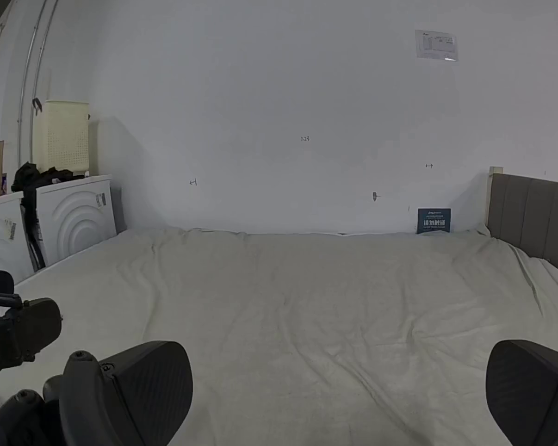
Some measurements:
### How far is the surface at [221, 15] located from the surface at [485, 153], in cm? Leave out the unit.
161.6

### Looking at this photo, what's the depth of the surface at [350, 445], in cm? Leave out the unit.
26.1

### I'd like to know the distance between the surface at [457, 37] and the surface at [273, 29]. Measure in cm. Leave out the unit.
95.7

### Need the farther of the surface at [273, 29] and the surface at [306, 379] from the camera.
surface at [273, 29]

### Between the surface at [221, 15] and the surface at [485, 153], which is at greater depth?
surface at [221, 15]

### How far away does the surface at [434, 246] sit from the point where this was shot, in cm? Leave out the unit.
90.0

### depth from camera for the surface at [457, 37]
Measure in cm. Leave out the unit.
88.3

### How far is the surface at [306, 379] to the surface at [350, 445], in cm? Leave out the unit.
14.4

